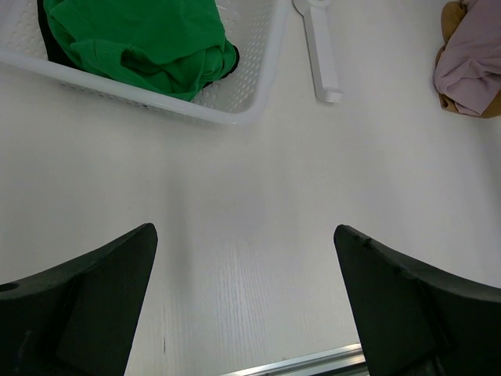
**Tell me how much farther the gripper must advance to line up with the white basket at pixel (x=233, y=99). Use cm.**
Something like 25.0 cm.

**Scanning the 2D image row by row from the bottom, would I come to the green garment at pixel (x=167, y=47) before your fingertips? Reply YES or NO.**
NO.

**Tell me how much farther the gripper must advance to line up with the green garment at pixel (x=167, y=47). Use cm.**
Something like 22.4 cm.

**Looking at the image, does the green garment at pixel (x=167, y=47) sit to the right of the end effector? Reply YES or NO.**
NO

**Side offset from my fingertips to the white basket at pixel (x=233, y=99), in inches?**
0.9 in left, more or less.

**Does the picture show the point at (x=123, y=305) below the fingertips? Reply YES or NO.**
YES.

